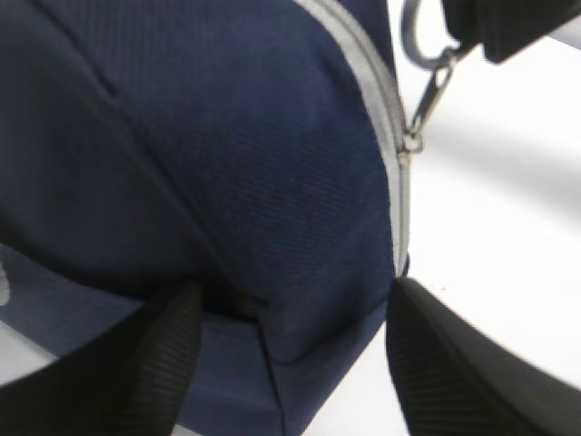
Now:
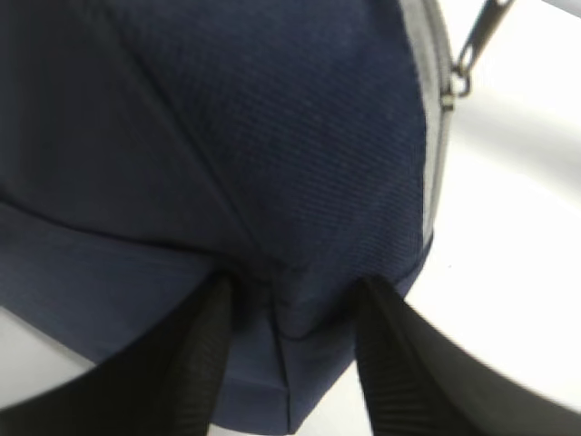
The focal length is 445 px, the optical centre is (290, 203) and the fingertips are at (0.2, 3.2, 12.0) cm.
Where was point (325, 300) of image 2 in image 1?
[310, 328]
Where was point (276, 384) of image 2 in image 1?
[269, 405]
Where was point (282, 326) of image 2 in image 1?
[273, 353]
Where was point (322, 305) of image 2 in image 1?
[309, 333]
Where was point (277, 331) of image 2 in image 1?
[268, 358]
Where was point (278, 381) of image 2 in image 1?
[271, 402]
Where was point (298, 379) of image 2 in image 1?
[291, 400]
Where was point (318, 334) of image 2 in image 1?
[308, 357]
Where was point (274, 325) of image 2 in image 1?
[265, 353]
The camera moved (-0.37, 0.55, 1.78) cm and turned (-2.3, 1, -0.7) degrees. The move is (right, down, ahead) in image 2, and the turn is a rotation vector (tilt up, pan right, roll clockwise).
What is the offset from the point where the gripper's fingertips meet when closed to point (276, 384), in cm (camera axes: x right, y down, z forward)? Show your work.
Match in image 1: (269, 405)
Lens distortion: small, but the parallax is too slight for a reliable depth
Estimated depth ~ 13.8 cm
Right of the camera = (x - centre x) * depth / focal length = (276 - 290) * 13.8 / 445 = -0.4 cm
Down from the camera = (y - centre y) * depth / focal length = (384 - 203) * 13.8 / 445 = 5.6 cm
Offset = (right, down, depth) - fingertips = (-0.4, 5.6, 13.8) - (0.2, 3.2, 12.0) = (-0.6, 2.4, 1.8) cm
Would closing now pinch that exact spot? no
